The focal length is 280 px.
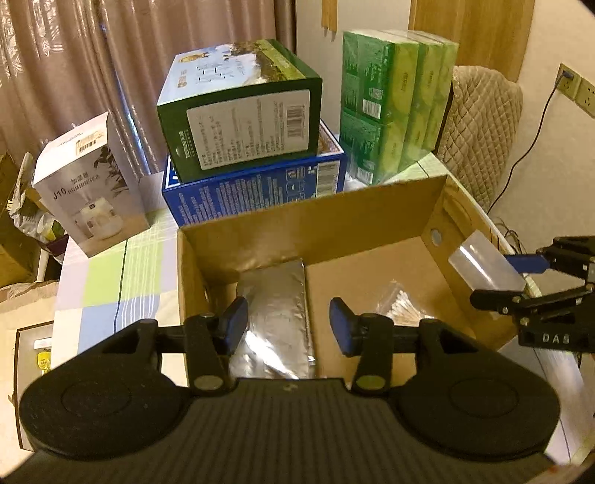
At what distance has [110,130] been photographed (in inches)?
12.74

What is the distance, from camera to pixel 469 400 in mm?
46

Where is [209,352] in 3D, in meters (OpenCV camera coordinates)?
(-0.024, 0.034, 0.074)

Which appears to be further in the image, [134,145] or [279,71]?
[134,145]

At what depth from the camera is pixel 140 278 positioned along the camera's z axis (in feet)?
1.220

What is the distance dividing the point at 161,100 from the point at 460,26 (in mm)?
657

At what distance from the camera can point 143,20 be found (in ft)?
2.589

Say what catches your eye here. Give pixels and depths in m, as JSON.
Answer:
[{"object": "blue carton", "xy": [257, 183], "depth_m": 0.395}, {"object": "green carton", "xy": [241, 118], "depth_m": 0.311}, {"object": "silver foil pouch", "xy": [276, 316], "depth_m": 0.298}, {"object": "white humidifier box", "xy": [89, 187], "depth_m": 0.313}, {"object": "open cardboard box", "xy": [312, 224], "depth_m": 0.310}]

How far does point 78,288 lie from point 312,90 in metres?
0.462

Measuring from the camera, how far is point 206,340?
8.1 cm

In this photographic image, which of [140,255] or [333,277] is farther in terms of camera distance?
[140,255]

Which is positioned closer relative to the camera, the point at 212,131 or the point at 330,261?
the point at 212,131

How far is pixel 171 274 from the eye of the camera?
14.90 inches

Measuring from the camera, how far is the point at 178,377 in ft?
0.940

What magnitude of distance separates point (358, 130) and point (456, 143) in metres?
0.375

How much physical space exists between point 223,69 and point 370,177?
11.81 inches

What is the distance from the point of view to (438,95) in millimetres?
428

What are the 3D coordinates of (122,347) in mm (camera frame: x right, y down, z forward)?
(-56, 37, 75)
